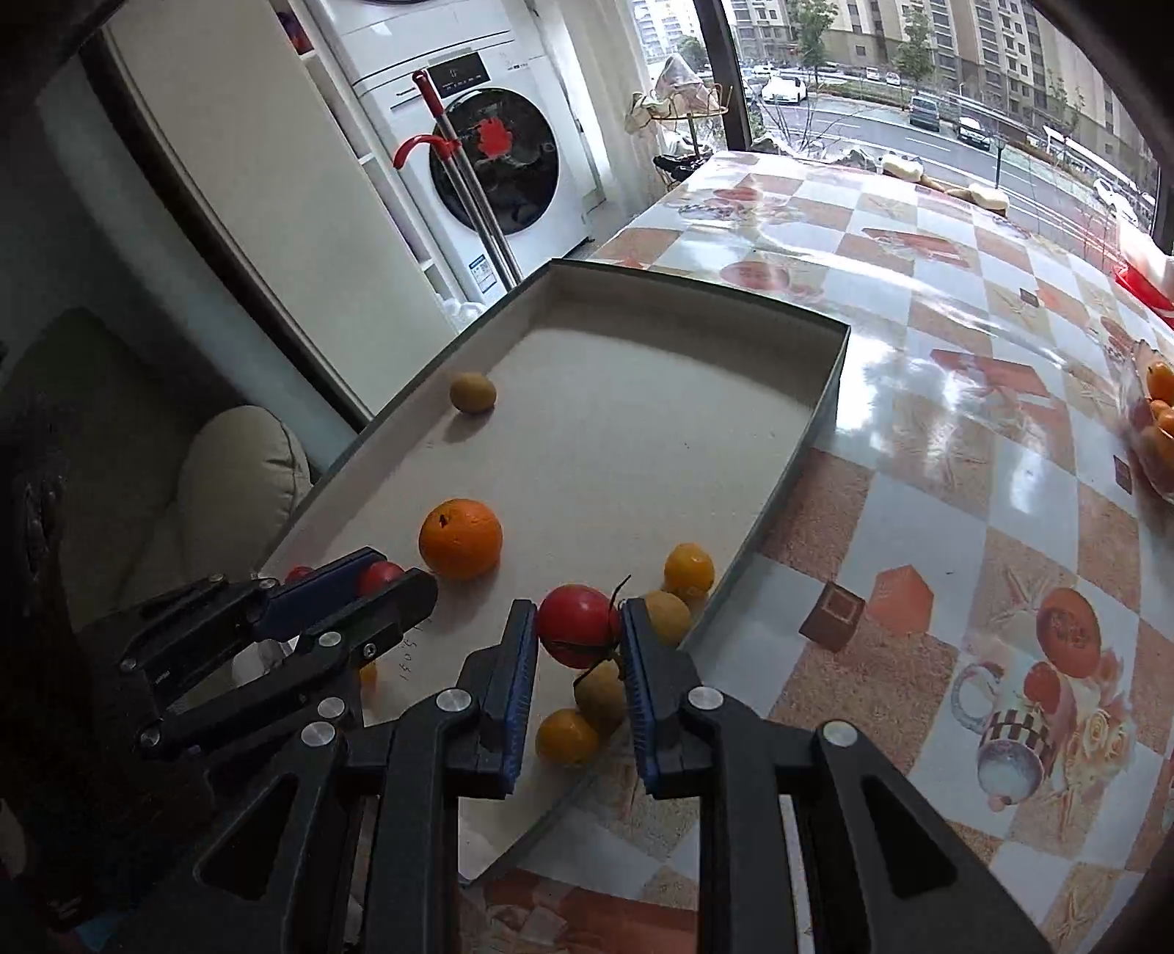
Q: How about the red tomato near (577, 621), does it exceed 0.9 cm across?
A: Yes
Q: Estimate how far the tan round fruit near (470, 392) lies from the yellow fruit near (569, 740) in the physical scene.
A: Approx. 19.3 cm
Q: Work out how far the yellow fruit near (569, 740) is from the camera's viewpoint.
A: Approx. 13.7 cm
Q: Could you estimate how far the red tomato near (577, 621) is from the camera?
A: Approx. 11.2 cm
